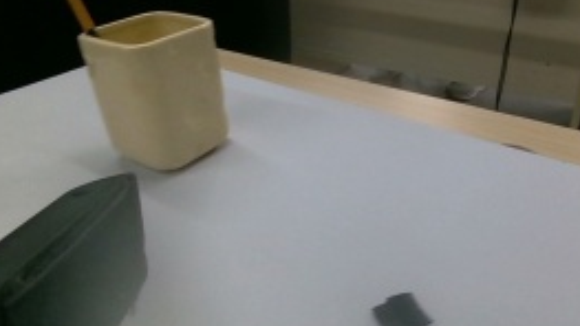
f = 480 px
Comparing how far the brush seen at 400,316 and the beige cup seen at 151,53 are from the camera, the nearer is the brush.
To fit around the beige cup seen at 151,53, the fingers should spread 3.9 inches.
